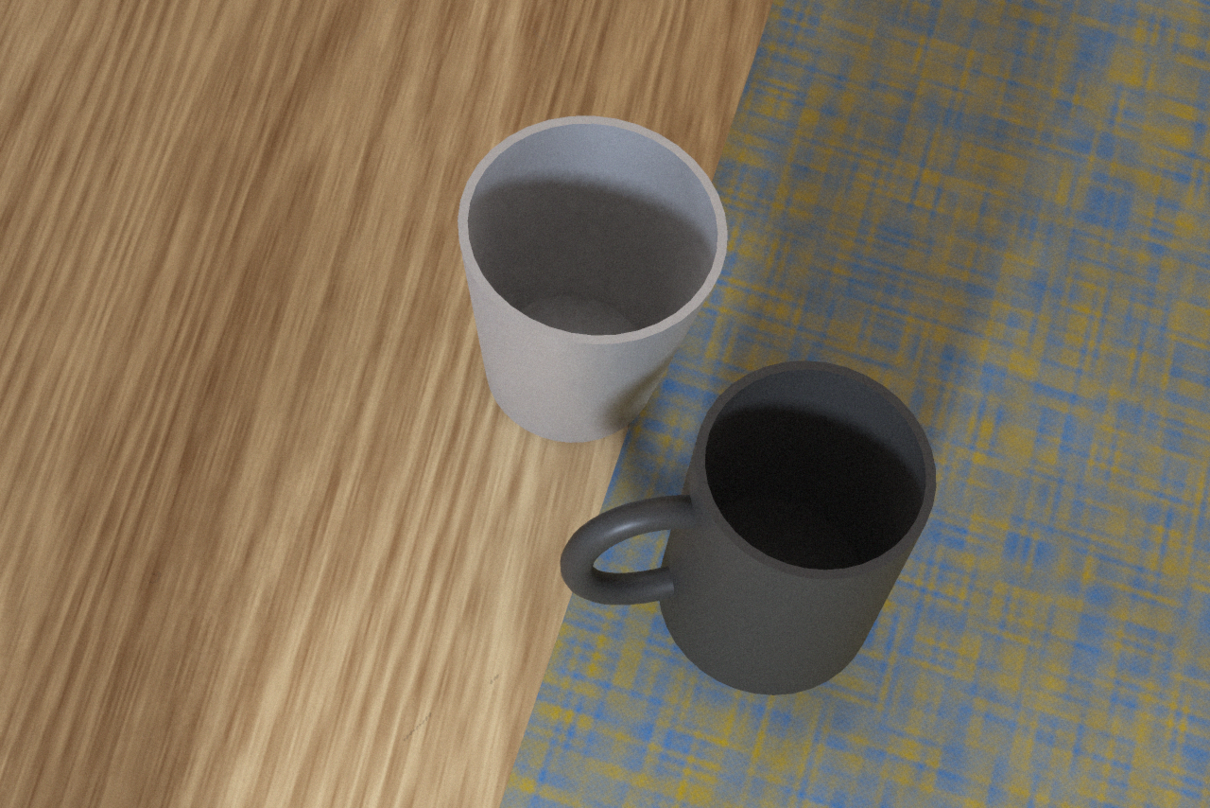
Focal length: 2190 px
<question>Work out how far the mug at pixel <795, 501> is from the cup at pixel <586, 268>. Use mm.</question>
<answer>Estimated: 106 millimetres.</answer>
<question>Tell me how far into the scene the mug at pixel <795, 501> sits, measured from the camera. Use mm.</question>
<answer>The depth is 718 millimetres.</answer>
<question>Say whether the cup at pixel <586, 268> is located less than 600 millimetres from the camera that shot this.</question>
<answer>No</answer>
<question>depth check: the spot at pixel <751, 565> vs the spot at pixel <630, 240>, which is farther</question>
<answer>The farther one is the spot at pixel <630, 240>.</answer>
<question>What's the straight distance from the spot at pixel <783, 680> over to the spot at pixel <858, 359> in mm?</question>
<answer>It's about 129 millimetres.</answer>
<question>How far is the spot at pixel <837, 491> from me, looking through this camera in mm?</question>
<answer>Its depth is about 699 millimetres.</answer>
